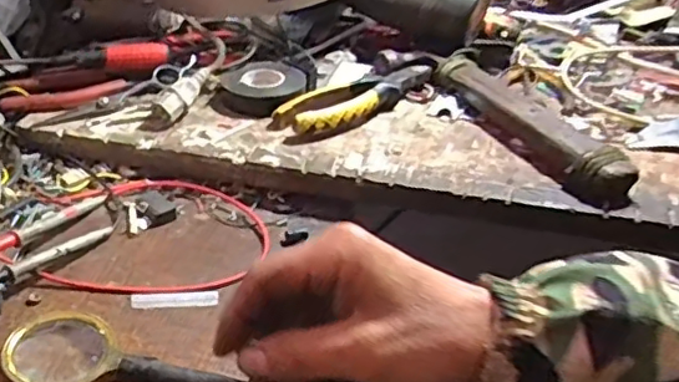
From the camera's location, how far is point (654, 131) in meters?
0.625

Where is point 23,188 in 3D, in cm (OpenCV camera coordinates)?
(-25.3, -0.5, 52.6)

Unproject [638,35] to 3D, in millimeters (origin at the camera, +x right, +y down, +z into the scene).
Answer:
(274, -144, 804)

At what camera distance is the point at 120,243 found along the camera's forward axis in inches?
19.32

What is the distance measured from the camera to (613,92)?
69.4 centimetres

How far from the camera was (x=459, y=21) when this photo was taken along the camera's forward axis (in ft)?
2.336

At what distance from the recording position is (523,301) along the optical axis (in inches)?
13.61

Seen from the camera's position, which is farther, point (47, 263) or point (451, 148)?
point (451, 148)

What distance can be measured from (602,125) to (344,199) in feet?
0.739

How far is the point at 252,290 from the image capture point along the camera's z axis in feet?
1.107

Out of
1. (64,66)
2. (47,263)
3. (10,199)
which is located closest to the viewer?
(47,263)

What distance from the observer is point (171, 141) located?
571 millimetres

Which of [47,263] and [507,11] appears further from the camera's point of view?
[507,11]

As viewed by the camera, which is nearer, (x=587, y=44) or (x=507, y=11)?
(x=587, y=44)

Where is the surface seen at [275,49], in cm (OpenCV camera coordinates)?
(-6.8, -13.8, 71.8)

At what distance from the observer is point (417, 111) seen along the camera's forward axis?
2.126 ft

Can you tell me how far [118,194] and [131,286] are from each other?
0.118 m

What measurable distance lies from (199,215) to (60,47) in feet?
1.070

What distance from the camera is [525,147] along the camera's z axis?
1.959 feet

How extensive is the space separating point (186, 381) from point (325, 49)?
44.5cm

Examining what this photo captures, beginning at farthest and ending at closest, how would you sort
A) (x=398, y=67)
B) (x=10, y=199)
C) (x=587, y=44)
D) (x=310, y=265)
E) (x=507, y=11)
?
(x=507, y=11) > (x=587, y=44) > (x=398, y=67) > (x=10, y=199) > (x=310, y=265)

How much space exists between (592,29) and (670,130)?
0.697ft

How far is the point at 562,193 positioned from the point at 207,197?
0.253 m
